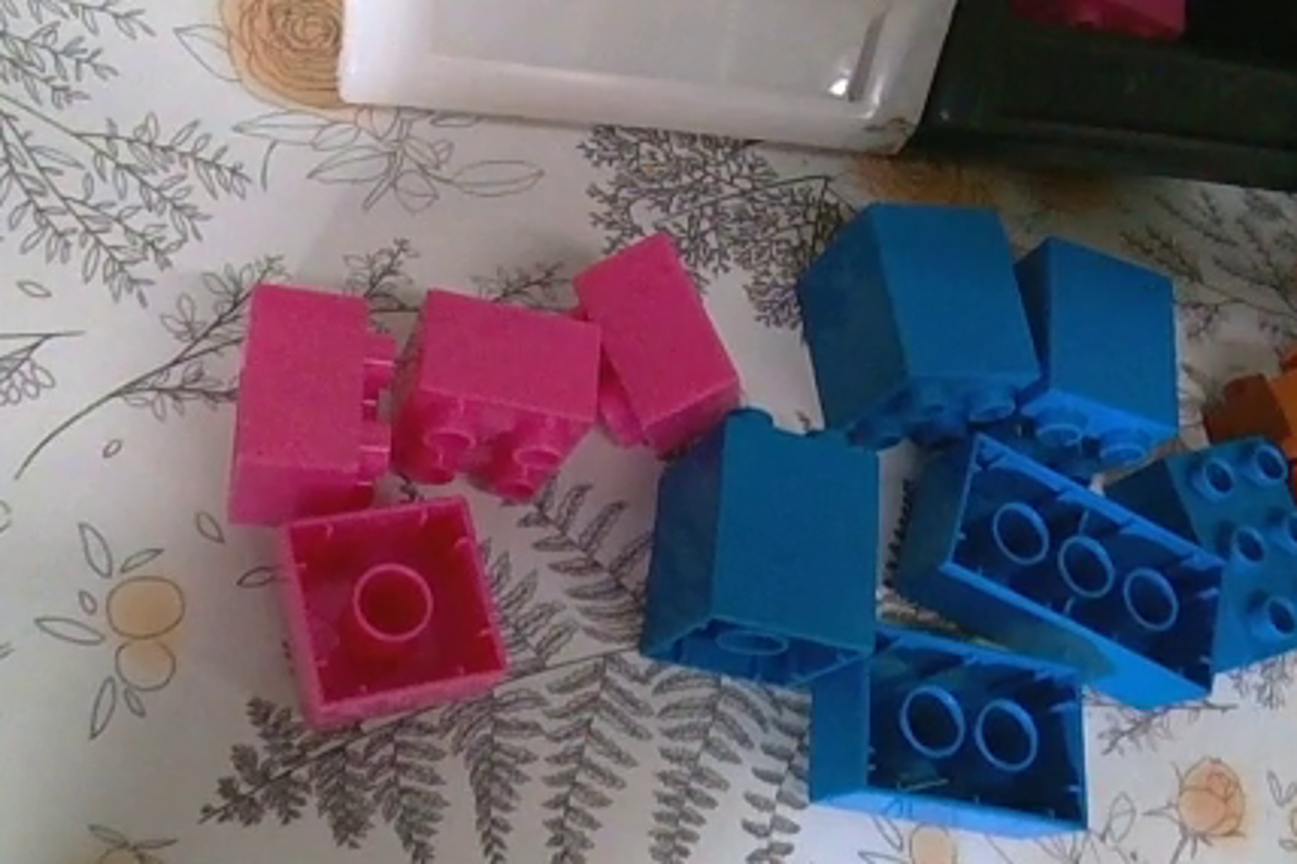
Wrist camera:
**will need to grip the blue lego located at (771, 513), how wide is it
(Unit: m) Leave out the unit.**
0.041

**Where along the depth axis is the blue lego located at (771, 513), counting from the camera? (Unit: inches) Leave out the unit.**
8.2

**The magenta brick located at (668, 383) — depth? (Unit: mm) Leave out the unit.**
210

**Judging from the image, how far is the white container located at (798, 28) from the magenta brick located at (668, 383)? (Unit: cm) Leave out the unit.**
8.1

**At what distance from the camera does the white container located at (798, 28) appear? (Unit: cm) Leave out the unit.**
23.1

